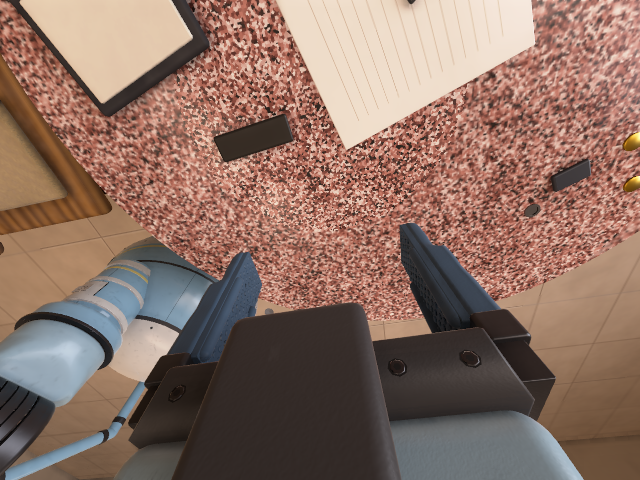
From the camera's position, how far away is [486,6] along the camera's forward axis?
326 millimetres

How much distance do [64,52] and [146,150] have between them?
14.6cm

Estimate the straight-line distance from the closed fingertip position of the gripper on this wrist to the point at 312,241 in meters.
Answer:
0.352

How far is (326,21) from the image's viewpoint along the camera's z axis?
0.334 metres

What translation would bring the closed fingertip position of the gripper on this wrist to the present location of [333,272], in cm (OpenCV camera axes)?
(2.7, 6.3, 39.1)

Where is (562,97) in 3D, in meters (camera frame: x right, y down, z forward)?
(0.381, -0.224, 0.380)

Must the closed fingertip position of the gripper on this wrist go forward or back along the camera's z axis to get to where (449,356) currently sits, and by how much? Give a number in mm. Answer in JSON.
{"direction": "back", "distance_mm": 97}

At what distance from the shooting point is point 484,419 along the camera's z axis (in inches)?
1.94

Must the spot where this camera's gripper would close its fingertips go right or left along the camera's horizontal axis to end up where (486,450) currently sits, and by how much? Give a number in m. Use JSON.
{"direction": "right", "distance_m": 0.027}

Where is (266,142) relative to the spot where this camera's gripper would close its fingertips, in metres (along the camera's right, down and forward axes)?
(-0.094, -0.174, 0.248)

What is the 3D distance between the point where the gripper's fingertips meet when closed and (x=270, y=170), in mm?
325

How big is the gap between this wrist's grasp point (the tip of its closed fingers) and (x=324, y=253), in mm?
367

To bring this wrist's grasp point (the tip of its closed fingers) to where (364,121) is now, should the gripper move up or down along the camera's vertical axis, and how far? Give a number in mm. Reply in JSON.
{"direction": "up", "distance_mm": 204}

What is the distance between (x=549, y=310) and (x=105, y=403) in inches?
144.72

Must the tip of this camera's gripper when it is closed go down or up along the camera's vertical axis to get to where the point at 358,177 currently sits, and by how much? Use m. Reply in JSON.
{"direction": "up", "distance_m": 0.125}

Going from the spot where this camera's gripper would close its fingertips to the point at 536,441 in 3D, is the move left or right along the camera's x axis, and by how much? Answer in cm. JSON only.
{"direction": "right", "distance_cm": 3.6}

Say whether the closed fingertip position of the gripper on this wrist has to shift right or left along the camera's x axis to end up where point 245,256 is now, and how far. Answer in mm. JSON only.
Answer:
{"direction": "left", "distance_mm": 50}

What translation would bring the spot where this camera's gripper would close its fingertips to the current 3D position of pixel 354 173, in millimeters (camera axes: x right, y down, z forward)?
(59, -131, 282)

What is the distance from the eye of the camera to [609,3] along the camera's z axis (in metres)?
0.327

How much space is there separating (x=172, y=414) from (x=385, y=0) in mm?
466
